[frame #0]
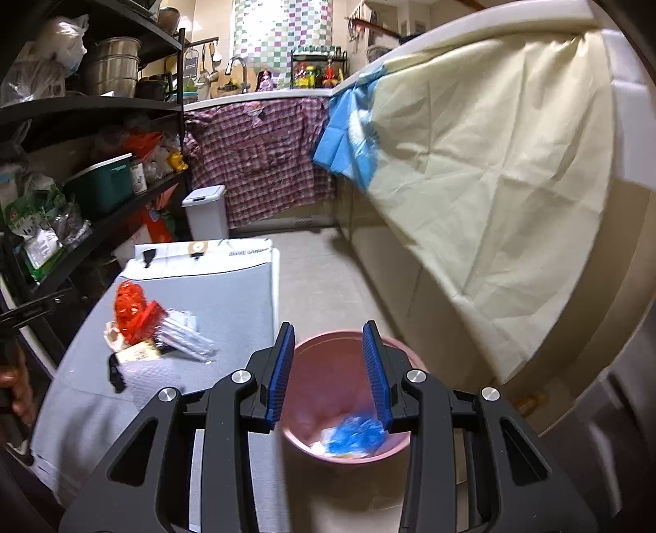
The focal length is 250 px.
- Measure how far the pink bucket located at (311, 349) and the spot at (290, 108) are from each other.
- 118.8 centimeters
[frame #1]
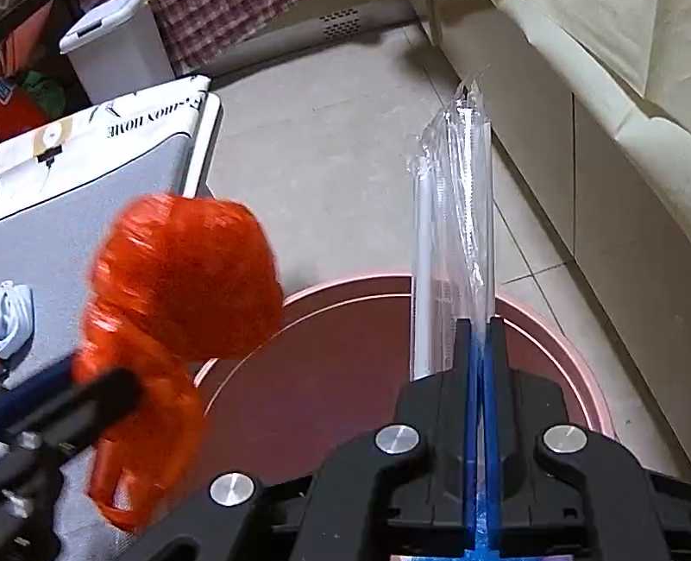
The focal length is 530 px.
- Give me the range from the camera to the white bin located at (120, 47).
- 100.3 centimeters
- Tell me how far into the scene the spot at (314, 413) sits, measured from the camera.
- 39.5 centimeters
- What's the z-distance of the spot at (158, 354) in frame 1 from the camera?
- 18.0 centimeters
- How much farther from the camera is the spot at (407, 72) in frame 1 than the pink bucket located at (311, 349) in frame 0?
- 65.9 centimeters
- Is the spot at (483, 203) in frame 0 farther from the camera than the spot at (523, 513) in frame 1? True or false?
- True
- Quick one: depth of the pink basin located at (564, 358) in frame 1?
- 26.6 centimeters
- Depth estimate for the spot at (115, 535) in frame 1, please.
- 21.4 centimeters
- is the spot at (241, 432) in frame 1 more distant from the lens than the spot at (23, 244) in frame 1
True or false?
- False
